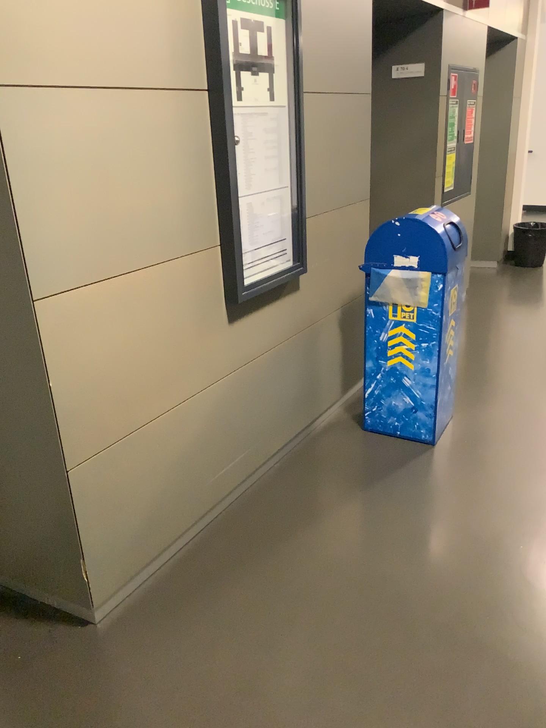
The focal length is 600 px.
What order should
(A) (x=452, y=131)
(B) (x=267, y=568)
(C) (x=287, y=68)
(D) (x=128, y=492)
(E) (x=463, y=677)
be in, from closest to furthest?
(E) (x=463, y=677), (D) (x=128, y=492), (B) (x=267, y=568), (C) (x=287, y=68), (A) (x=452, y=131)

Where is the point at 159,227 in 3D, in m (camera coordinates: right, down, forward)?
(-0.36, -0.41, 1.91)

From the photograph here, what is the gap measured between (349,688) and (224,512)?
937 millimetres

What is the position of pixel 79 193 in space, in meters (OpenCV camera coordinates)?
(-0.52, -0.44, 1.62)

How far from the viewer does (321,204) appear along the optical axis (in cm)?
279

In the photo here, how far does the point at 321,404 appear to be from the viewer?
3.14m

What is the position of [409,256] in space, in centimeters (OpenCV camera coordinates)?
(61, -44, 266)

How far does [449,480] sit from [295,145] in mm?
1581

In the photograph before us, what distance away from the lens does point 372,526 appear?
2.36 meters

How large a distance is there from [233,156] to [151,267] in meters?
0.54

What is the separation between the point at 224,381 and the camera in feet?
7.78

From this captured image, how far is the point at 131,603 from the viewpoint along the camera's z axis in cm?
202

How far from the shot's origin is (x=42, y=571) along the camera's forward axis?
77.8 inches

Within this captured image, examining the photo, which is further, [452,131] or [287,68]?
[452,131]

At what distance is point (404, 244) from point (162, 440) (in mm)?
1356

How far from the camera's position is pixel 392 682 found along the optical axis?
1.70 meters

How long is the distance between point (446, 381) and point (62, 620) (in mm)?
1978

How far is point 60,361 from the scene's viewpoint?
65.0 inches

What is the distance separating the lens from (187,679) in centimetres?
173

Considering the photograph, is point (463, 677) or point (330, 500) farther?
point (330, 500)

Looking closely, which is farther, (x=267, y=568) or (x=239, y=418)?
(x=239, y=418)

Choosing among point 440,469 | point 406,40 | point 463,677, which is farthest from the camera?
point 406,40

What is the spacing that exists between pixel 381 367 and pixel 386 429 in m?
0.33
